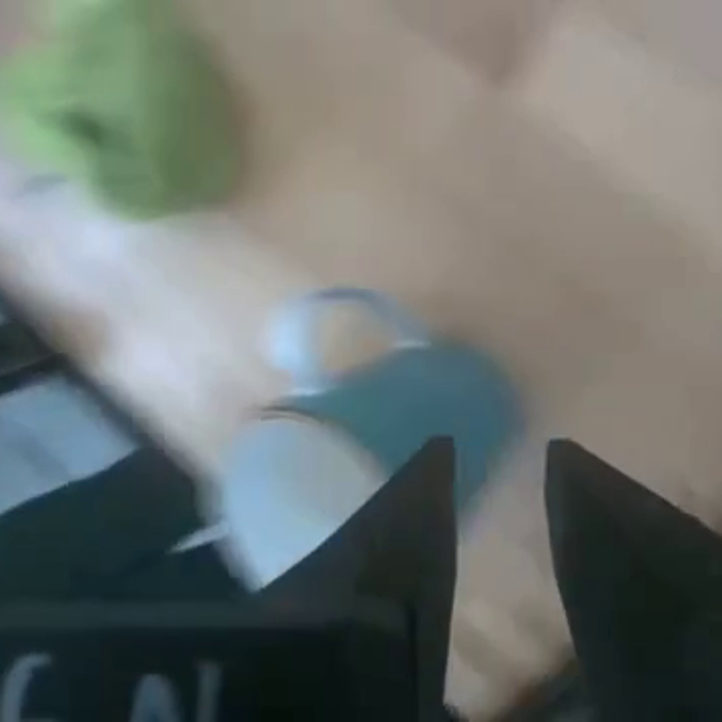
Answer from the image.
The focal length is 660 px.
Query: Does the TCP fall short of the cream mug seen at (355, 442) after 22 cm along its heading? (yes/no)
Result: no
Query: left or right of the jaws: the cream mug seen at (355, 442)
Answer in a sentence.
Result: Pretty sure it's left.
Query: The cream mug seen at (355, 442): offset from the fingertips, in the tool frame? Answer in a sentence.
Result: Go 4.3 cm left, 4.6 cm down and 10.1 cm forward.
